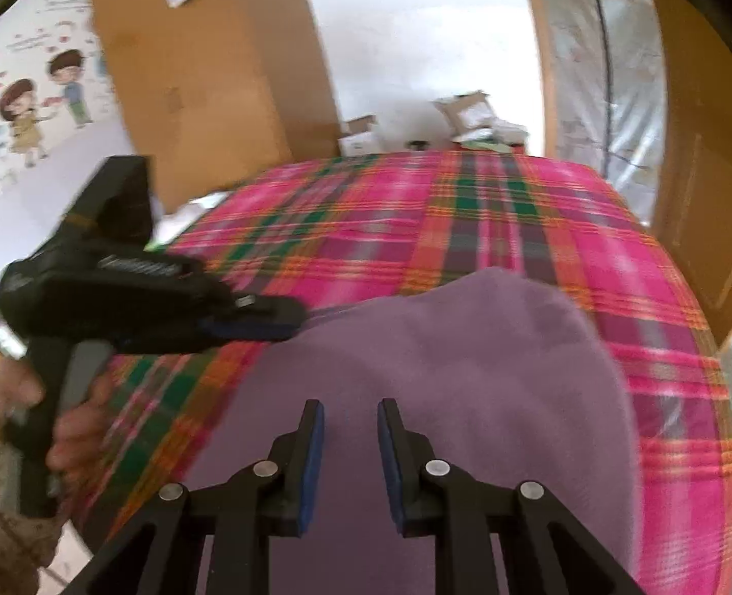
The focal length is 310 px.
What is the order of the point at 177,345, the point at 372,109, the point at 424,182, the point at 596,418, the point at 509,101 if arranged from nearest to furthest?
1. the point at 596,418
2. the point at 177,345
3. the point at 424,182
4. the point at 509,101
5. the point at 372,109

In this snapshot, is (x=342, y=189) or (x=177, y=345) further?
(x=342, y=189)

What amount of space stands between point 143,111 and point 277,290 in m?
1.344

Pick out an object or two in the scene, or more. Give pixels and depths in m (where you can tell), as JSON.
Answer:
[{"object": "plaid bed", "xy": [507, 213], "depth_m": 0.340}, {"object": "purple garment", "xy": [430, 376]}]

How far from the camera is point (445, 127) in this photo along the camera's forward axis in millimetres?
1259

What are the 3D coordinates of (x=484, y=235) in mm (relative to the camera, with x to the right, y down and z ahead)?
(125, -67, 309)

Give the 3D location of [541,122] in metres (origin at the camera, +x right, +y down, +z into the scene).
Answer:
(0.777, -0.789, 1.070)

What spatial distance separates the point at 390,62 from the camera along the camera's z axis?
112.4cm

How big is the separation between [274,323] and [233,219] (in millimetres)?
391

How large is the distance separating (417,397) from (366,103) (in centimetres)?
151.7

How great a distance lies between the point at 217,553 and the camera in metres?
0.040

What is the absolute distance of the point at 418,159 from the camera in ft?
1.773

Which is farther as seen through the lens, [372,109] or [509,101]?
[372,109]

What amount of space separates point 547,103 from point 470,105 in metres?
0.375

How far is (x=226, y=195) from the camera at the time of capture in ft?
2.074

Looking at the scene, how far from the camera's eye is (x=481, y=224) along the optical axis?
0.328 metres

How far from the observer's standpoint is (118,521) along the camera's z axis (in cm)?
12.7

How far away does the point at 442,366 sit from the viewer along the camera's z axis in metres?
0.153
